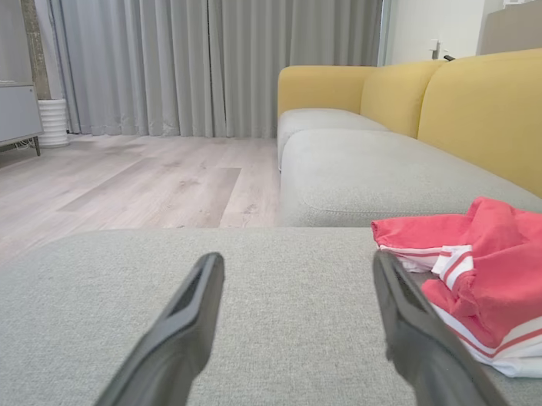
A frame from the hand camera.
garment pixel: (534, 285)
